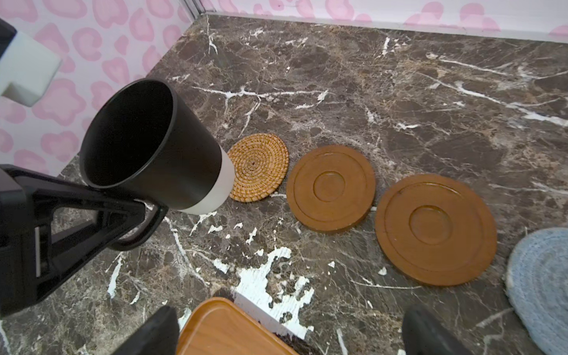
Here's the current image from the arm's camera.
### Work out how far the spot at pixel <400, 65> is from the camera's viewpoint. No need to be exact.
About 39 cm

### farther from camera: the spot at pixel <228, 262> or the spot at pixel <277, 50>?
The spot at pixel <277, 50>

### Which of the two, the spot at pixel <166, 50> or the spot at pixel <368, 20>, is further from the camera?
The spot at pixel <166, 50>

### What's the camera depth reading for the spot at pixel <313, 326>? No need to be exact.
About 27 cm

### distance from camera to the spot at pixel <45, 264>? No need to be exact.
About 16 cm

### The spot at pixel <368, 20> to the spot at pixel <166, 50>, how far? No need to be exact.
About 51 cm

